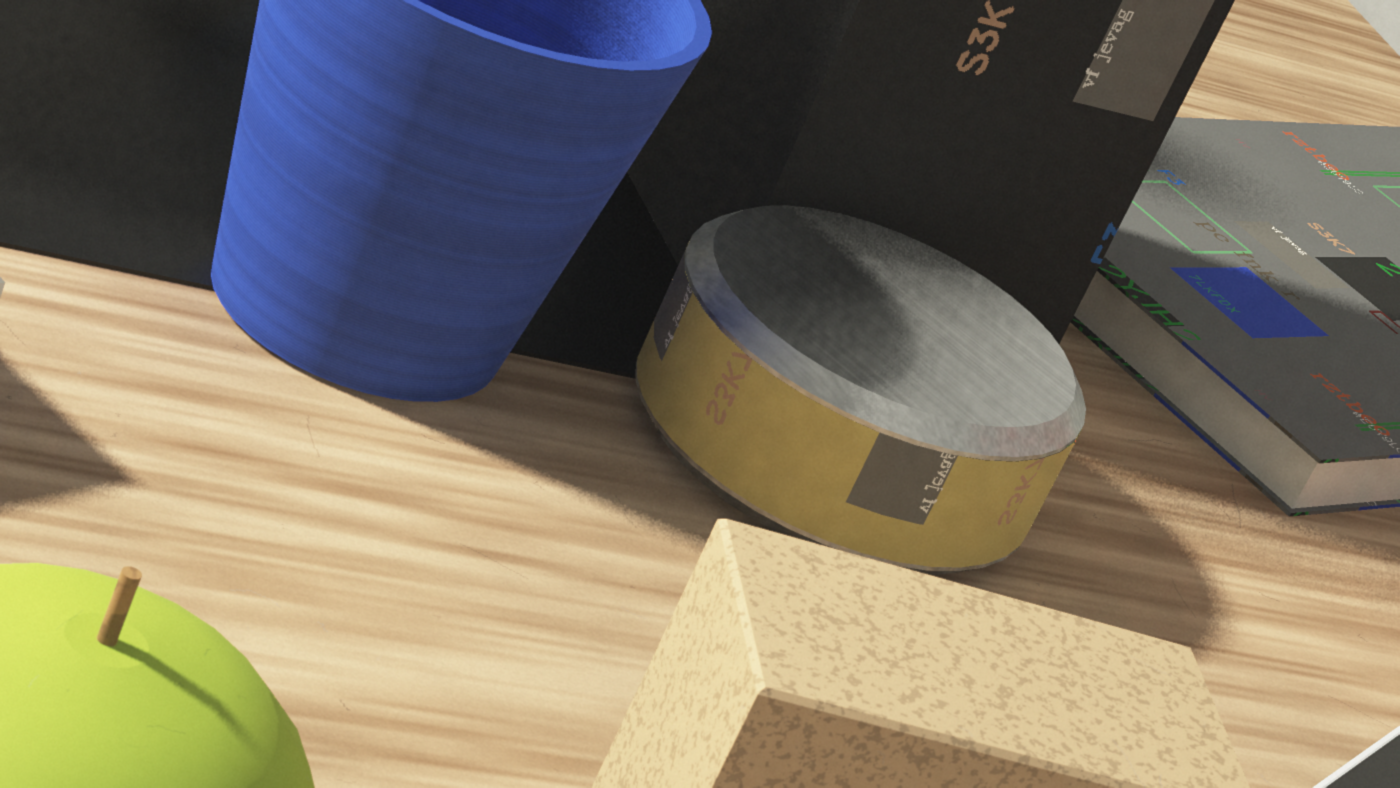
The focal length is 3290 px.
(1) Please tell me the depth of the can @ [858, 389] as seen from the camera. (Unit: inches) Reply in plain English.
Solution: Seen from the camera, the can @ [858, 389] lies at a depth of 23.9 inches.
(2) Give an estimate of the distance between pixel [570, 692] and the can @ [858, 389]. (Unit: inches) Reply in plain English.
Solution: In the real scene, pixel [570, 692] and the can @ [858, 389] are separated by 3.6 inches, point to point.
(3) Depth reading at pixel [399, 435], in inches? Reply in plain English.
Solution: The distance from the camera to pixel [399, 435] is 23.7 inches.
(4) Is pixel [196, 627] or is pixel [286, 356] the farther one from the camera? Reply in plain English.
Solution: For pixel [196, 627] versus pixel [286, 356], the deeper object is pixel [286, 356].
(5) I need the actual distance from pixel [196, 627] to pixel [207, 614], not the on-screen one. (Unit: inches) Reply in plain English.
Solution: Taking depth into account, pixel [196, 627] and pixel [207, 614] are 4.8 inches apart.
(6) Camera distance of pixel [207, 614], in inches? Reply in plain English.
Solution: Pixel [207, 614] sits 20.8 inches from the camera.
